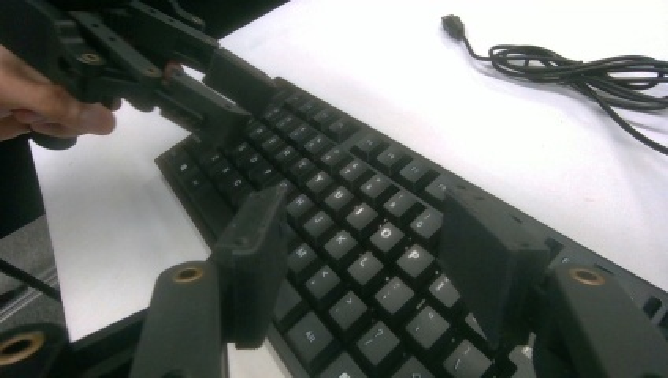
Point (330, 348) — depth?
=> roughly 14.4 cm
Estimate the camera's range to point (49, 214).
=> roughly 28.1 cm
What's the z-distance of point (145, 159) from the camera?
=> roughly 30.1 cm
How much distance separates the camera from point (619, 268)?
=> roughly 13.5 cm
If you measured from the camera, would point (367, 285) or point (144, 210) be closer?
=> point (367, 285)
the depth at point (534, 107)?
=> roughly 23.6 cm
